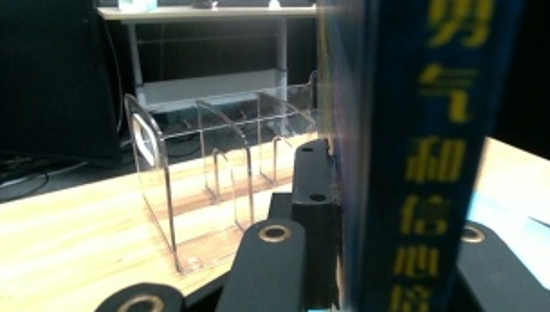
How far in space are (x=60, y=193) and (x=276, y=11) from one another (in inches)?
51.05

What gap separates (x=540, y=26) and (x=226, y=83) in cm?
143.3

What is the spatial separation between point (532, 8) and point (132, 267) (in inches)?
59.25

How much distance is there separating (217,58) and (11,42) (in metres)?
0.862

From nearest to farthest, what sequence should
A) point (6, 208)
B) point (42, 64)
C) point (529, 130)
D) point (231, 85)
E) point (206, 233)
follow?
point (206, 233), point (6, 208), point (529, 130), point (42, 64), point (231, 85)

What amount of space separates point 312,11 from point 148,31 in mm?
767

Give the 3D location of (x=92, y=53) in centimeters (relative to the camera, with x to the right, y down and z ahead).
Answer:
(-68.6, -39.1, 154.0)

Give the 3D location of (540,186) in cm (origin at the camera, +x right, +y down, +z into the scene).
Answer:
(37.9, 4.4, 52.6)

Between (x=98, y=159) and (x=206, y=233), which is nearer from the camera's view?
(x=206, y=233)

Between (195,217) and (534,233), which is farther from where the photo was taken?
(195,217)

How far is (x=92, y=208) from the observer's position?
19.22 inches

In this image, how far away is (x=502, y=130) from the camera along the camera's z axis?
1.475 metres

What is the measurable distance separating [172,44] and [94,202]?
5.209 ft

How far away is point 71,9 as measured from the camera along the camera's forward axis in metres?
1.481

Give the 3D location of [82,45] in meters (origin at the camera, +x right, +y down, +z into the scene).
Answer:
(-0.724, -0.417, 1.537)

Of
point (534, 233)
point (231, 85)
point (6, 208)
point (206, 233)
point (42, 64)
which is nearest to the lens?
point (534, 233)

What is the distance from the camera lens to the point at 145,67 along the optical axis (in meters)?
1.919

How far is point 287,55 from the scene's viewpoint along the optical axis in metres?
2.344

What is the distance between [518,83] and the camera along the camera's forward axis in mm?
1377

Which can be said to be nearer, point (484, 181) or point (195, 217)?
point (195, 217)

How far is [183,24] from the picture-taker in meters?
1.923

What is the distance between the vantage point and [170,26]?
6.223 feet

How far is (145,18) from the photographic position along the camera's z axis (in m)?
1.363
